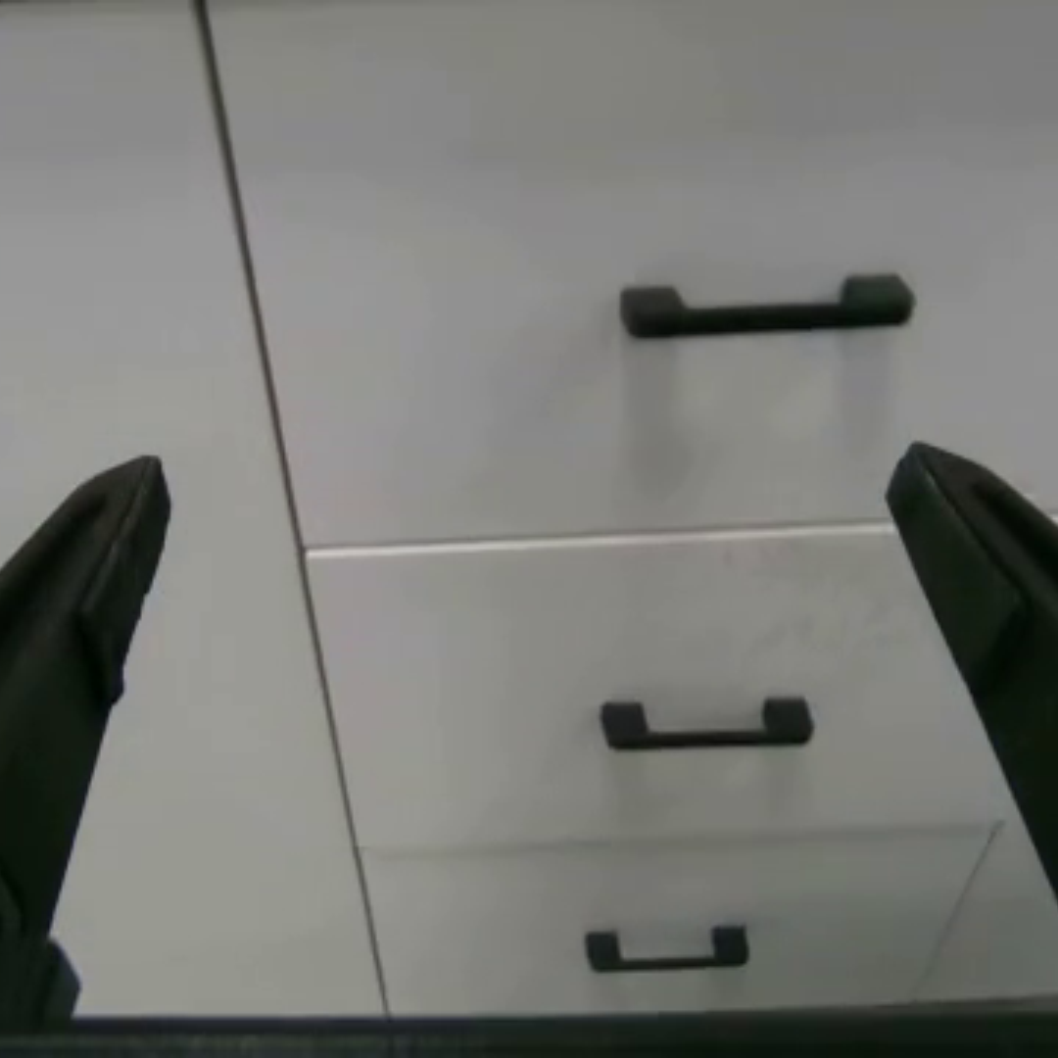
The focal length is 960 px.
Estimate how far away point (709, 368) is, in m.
0.354
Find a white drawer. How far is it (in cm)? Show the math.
Location: (839, 900)
Endpoints: (380, 940), (947, 915)
Size in the image = sqrt((947 - 380)^2 + (940 - 915)^2) = 568 px
Actual size ≈ 35.2 cm
Distance from the camera = focal length * actual size / size in the image = 960 * 35.2 / 568 = 59.5 cm
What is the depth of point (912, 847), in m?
0.538
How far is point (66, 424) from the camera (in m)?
0.360
